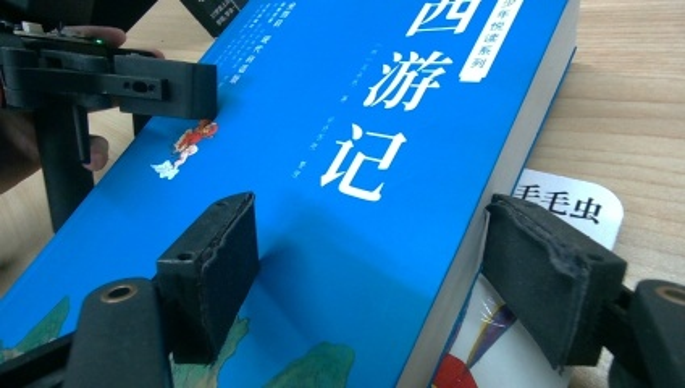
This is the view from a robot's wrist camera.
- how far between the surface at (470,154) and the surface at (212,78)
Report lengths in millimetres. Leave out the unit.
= 115
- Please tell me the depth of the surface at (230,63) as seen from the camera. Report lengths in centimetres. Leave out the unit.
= 17.3
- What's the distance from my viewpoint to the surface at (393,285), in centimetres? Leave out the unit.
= 7.2
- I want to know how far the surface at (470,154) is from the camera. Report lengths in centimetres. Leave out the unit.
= 7.9
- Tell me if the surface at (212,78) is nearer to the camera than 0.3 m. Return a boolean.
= True
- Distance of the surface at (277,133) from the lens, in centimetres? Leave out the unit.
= 11.6
